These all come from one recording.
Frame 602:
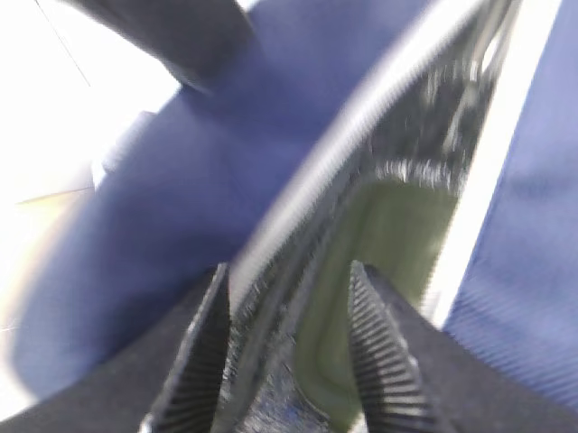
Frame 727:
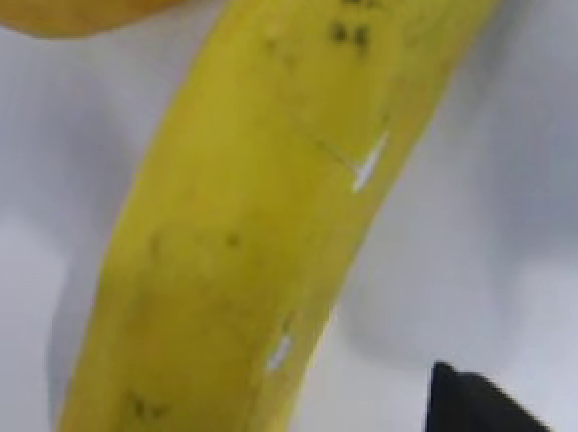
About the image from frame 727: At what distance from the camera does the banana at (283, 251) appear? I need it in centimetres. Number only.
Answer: 13.6
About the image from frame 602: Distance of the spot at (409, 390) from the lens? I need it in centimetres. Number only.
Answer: 7.0
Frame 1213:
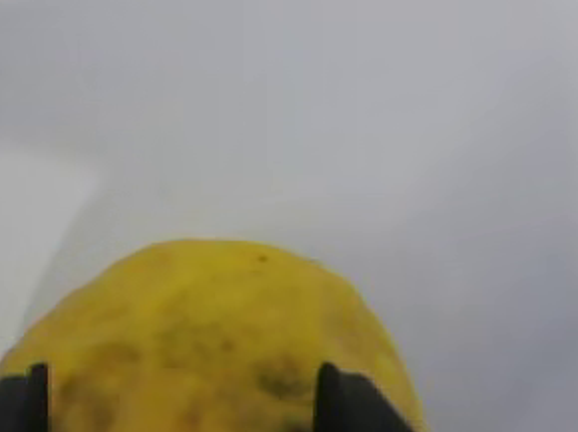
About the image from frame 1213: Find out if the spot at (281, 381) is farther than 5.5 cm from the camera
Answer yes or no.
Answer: Yes
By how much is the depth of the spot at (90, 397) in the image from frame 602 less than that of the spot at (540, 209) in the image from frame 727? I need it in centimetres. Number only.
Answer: 9.6
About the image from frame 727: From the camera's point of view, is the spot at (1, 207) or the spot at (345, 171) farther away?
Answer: spot at (1, 207)
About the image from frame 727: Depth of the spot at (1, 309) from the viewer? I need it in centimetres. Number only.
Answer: 18.8
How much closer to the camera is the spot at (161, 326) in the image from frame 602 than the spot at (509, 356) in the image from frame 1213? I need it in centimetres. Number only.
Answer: 11.2
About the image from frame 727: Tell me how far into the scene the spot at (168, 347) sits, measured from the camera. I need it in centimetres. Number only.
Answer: 13.7
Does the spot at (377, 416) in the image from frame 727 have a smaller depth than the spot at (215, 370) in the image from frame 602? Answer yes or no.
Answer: No
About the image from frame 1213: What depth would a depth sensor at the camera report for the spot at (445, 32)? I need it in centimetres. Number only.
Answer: 20.3
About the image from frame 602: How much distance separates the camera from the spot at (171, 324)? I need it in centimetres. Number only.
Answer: 8.6
